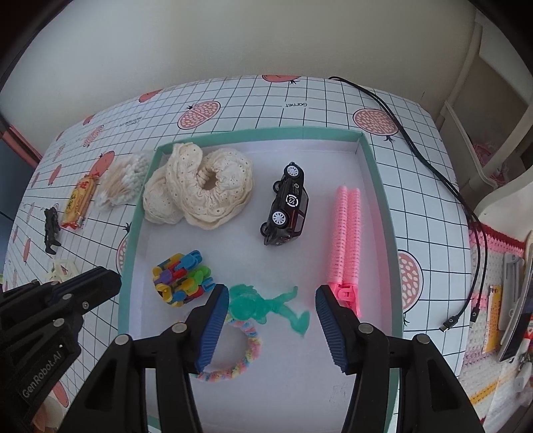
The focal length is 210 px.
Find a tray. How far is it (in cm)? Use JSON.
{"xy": [293, 388], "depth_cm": 13.0}
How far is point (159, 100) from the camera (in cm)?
29.6
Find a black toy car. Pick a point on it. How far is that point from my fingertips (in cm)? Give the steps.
Where the fingertips would meet: at (271, 291), depth ~ 12.9 cm
Black toy car: at (283, 226), depth ~ 14.5 cm
Ahead = object depth - fingertip depth = 14.5 - 12.9 = 1.6 cm
Right of the fingertips ~ 0.9 cm
Down from the fingertips ~ -4.2 cm
Straight-line distance = sqrt(ahead**2 + right**2 + down**2) = sqrt(1.6**2 + 0.9**2 + (-4.2)**2) = 4.6 cm
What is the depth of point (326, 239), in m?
0.170
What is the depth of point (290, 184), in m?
0.156
